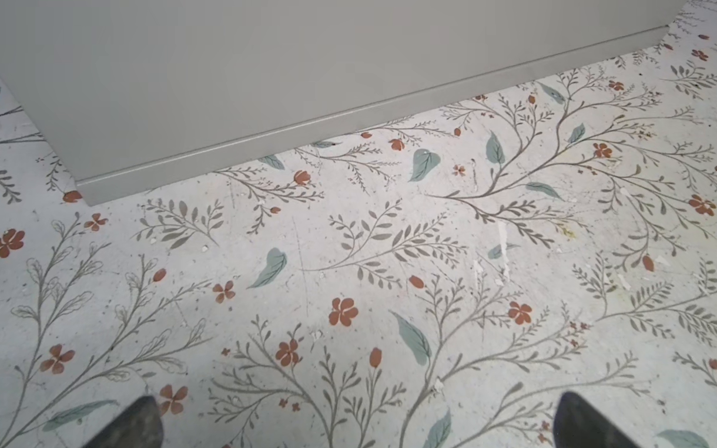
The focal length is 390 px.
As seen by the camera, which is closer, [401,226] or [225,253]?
[225,253]

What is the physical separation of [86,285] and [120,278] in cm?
1.7

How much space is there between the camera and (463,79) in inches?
12.18

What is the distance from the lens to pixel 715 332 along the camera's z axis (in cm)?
24.5

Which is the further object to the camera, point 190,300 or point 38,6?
point 190,300

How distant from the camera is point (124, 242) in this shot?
0.779 ft

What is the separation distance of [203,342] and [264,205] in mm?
86

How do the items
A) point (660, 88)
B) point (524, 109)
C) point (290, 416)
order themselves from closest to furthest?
point (290, 416) < point (524, 109) < point (660, 88)

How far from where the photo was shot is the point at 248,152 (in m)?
0.270

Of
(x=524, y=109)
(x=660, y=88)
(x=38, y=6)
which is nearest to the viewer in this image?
(x=38, y=6)

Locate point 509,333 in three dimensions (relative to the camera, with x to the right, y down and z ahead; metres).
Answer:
(0.086, 0.057, 0.232)

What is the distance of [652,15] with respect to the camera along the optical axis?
1.174 feet

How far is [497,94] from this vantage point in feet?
1.114

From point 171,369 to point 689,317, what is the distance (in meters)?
0.300

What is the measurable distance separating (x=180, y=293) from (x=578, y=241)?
25.3 cm

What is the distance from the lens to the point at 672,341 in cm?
24.0

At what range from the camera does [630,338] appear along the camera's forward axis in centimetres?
23.8

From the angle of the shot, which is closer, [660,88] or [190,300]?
[190,300]

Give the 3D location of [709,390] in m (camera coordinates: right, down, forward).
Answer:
(0.193, 0.085, 0.227)

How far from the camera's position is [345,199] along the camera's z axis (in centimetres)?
26.9

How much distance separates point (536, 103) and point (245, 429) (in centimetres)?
31.6

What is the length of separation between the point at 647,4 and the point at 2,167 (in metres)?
0.520

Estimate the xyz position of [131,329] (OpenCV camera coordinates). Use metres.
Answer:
(-0.120, 0.051, 0.214)
